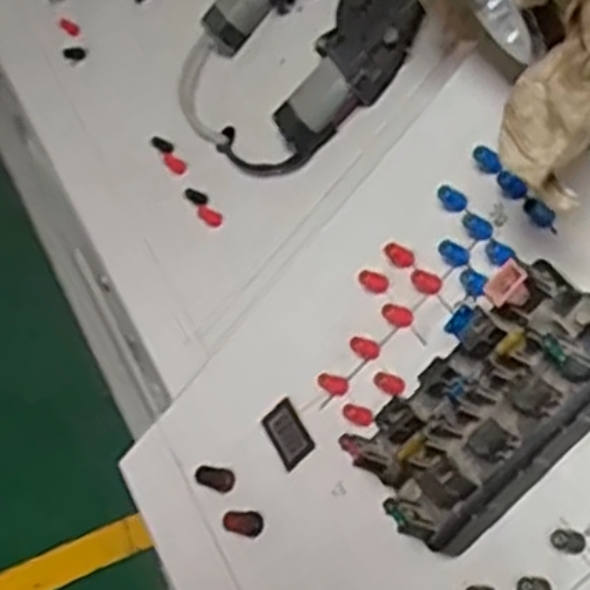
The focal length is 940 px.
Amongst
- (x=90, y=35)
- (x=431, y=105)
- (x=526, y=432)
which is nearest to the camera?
(x=526, y=432)

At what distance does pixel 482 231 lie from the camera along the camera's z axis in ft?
1.909

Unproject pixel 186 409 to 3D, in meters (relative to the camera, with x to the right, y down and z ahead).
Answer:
(-0.081, 0.087, 0.711)

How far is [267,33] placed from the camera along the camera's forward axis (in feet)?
2.745

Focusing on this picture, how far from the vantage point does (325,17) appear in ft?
2.581

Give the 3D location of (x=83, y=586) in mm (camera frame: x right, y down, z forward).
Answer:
(-398, 546, 1737)

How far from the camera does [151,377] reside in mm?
926

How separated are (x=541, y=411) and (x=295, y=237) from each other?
317 mm

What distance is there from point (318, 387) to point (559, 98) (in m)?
0.258

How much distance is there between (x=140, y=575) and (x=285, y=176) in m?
1.186

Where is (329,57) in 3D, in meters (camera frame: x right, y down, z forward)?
(0.027, -0.177, 0.747)

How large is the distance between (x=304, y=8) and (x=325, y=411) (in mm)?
355

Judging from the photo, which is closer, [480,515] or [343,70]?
[480,515]

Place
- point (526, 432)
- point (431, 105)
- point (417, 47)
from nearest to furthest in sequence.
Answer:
1. point (526, 432)
2. point (431, 105)
3. point (417, 47)

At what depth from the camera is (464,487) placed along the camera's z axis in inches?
19.74

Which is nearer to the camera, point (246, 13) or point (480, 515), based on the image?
point (480, 515)

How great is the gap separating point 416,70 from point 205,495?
13.76 inches

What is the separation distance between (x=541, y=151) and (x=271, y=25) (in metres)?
0.427

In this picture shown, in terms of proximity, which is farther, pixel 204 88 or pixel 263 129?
pixel 204 88

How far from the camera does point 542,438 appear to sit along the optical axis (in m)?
0.490

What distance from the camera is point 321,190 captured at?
0.757 meters

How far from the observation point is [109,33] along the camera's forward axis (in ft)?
3.271

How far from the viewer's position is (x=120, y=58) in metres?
1.017
